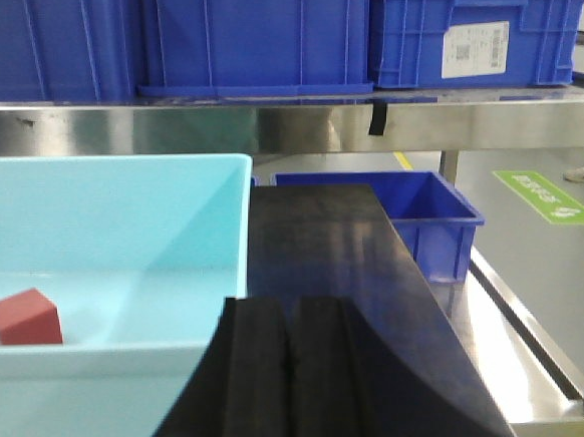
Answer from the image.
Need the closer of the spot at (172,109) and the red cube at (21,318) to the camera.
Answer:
the red cube at (21,318)
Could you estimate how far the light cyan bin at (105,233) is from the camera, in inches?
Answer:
16.4 inches
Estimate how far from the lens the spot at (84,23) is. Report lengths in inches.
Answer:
23.2 inches
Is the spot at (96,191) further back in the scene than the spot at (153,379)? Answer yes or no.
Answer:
yes
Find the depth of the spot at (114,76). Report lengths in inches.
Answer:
24.7 inches
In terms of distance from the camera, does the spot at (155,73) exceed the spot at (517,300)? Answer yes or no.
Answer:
no
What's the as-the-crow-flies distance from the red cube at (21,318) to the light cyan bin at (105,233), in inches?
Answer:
4.4 inches
